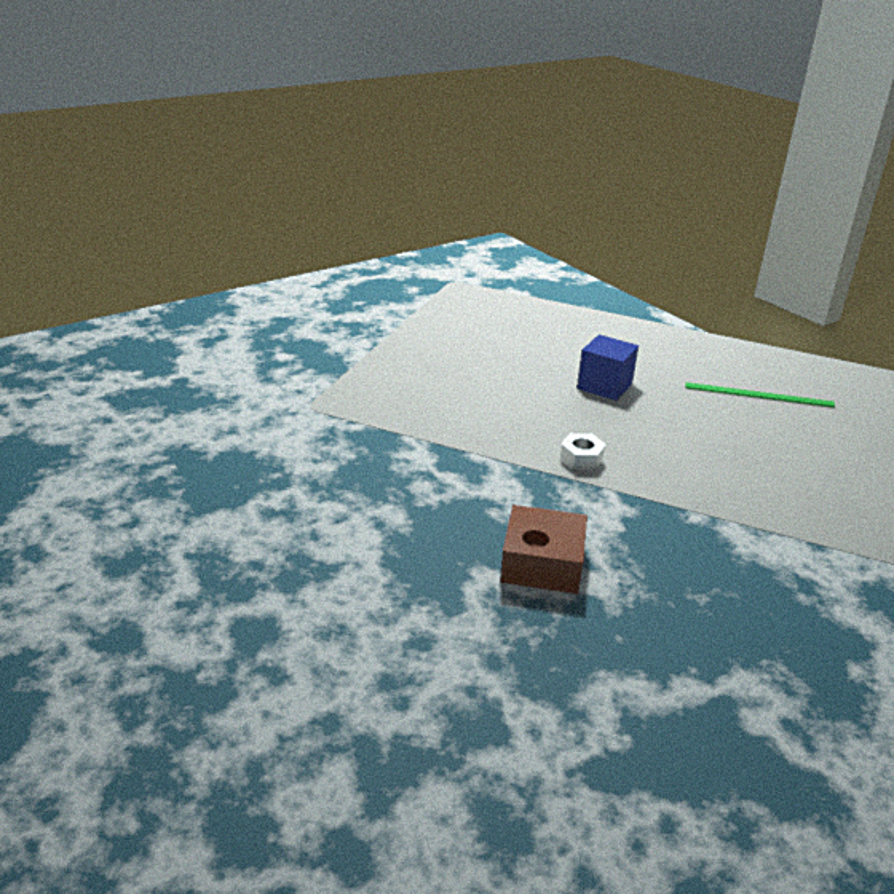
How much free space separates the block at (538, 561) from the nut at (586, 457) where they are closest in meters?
0.120 metres.
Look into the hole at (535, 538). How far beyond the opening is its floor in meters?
0.010 metres.
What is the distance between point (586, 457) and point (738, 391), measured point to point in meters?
0.269 metres.
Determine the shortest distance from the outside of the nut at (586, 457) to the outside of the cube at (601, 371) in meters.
0.119 metres.
